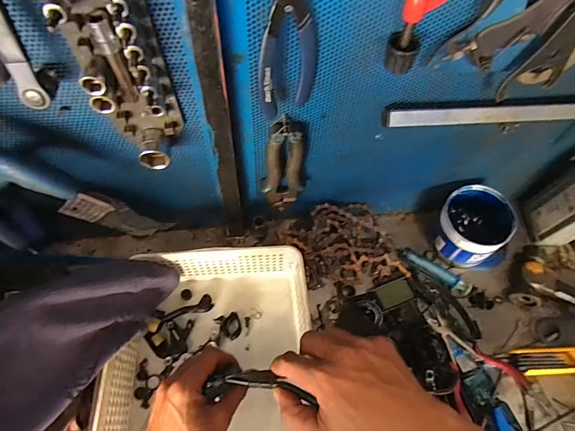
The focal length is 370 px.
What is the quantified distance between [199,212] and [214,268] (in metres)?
0.092

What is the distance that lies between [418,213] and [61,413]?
58.2cm

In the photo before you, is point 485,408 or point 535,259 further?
point 535,259

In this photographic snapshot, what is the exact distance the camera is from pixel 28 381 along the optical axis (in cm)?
37.0

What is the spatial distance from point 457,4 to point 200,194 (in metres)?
0.384

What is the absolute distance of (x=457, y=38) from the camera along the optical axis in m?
0.348

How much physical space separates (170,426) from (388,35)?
1.364 ft

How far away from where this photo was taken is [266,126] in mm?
438

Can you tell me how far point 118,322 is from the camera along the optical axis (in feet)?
1.475

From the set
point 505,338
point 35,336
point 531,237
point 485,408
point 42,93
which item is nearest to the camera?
point 42,93

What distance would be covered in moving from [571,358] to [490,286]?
0.142m

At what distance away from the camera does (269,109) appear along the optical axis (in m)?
0.376

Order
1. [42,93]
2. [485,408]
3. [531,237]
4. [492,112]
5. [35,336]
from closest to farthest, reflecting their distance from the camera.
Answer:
[42,93], [35,336], [492,112], [485,408], [531,237]

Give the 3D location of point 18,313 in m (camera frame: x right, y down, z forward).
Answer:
(-0.267, 0.097, 0.370)

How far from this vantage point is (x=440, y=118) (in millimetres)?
424

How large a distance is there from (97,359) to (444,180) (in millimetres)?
554

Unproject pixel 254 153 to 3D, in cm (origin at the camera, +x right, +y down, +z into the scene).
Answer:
(-4.2, -8.0, 48.0)

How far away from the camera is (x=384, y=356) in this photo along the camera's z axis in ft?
1.061

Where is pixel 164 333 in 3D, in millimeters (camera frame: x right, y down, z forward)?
(-174, 168, 529)

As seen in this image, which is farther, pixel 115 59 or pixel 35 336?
pixel 35 336

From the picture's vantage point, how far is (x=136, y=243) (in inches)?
24.27

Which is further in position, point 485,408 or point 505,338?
point 505,338

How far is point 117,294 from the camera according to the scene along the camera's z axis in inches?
17.63
